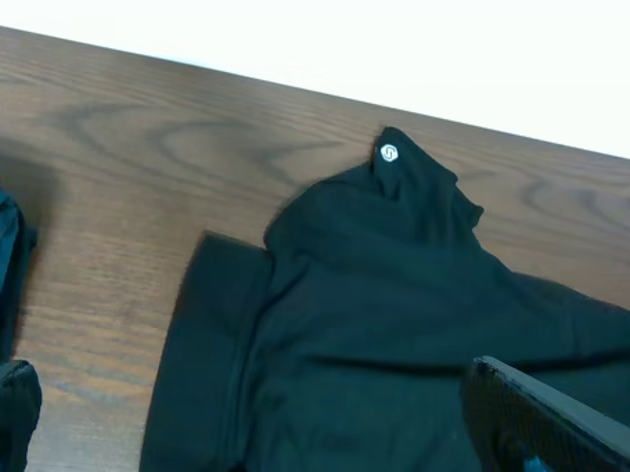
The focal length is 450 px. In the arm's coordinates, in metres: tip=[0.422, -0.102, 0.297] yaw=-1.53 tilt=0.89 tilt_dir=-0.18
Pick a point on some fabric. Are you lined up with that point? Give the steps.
Fabric: at (334, 325)
Where the gripper would land if lowered straight down: (155, 406)
Error right in the picture: about 0.160 m
Error up in the picture: about 0.074 m
Picture right, in the arm's axes = (cos(yaw), sin(yaw)) = (cos(-1.53), sin(-1.53)) = (0.041, -0.999)
Picture up, in the arm's axes = (-sin(yaw), cos(yaw)) = (0.999, 0.041)
Move = error right * picture right + error up * picture up = 0.160 * (0.041, -0.999) + 0.074 * (0.999, 0.041) = (0.080, -0.157) m
Goal = tip + move = (0.422, -0.102) + (0.080, -0.157) = (0.502, -0.259) m
Distance to move = sqrt(0.080^2 + (-0.157)^2) = 0.176 m
Lined up (within 0.02 m)? 0.176 >= 0.02, so no
